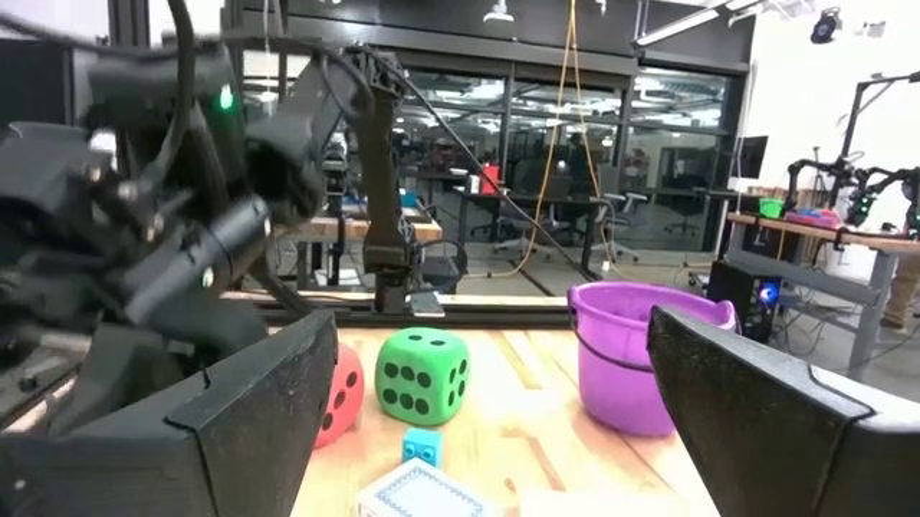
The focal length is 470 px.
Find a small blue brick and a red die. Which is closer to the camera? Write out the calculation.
Small blue brick: at (423, 440), depth ≈ 39.8 cm
Red die: at (347, 392), depth ≈ 44.5 cm
Depths: 39.8 < 44.5
Closer to the camera: small blue brick
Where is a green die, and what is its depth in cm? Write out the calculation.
Position in the image: (423, 358)
Opposite edges: (375, 376), (467, 376)
Span in the image = 467 − 375 = 92 px
Physical span ≈ 9.7 cm
Distance from the camera = focal length × physical span / span in the image = 470 × 9.7 / 92 = 49.6 cm
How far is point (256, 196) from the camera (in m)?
0.294
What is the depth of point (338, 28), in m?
4.200
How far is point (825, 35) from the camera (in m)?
3.836
